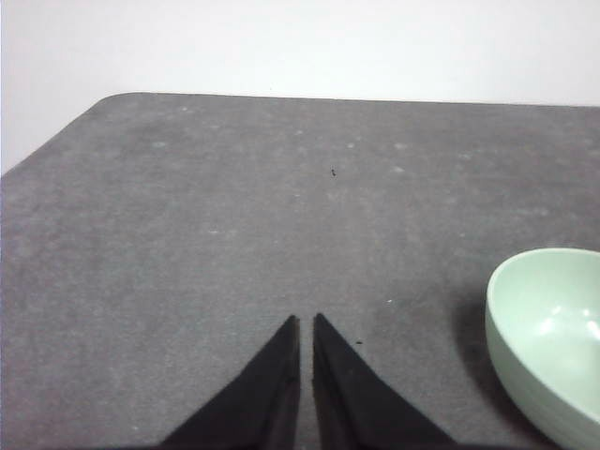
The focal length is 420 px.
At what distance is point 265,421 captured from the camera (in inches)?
2.90

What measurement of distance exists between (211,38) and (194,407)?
22.88 inches

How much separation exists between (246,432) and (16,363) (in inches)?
9.69

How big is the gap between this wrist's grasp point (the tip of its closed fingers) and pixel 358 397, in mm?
45

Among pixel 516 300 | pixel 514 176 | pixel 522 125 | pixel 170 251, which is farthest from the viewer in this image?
pixel 522 125

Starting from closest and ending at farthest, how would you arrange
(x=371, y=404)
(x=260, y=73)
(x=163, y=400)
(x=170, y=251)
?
(x=371, y=404) → (x=163, y=400) → (x=170, y=251) → (x=260, y=73)

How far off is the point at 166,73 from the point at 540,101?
62.6 centimetres

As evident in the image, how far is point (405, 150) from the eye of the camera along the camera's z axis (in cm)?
54.1

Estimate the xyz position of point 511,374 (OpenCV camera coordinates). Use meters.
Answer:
(0.099, 0.073, 0.208)

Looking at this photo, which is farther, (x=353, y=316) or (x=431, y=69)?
(x=431, y=69)

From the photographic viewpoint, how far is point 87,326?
0.28 m

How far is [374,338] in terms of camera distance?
0.906ft

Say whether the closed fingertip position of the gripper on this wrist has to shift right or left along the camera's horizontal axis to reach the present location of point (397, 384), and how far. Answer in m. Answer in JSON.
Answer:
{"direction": "right", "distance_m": 0.052}

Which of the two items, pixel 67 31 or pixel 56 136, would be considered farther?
pixel 67 31

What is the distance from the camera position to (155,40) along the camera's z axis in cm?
65.6

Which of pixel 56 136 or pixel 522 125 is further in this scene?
pixel 522 125

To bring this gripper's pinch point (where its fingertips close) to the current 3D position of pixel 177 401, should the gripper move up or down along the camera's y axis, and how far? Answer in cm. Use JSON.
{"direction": "down", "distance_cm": 6.7}

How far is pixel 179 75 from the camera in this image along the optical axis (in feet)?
2.25

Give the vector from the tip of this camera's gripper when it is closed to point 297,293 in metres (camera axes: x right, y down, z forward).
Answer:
(-0.008, 0.020, 0.186)

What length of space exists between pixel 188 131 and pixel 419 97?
38.9cm

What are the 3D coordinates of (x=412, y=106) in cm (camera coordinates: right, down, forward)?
(17.3, -19.6, 69.9)

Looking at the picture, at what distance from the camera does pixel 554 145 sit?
0.57 meters

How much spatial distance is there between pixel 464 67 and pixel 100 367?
2.215 ft

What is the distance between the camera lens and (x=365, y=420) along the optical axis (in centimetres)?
7.2

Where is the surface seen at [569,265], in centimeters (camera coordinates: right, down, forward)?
(16.6, 2.5, 27.1)

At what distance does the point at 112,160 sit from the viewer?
485 millimetres

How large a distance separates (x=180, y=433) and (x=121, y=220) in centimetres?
34.6
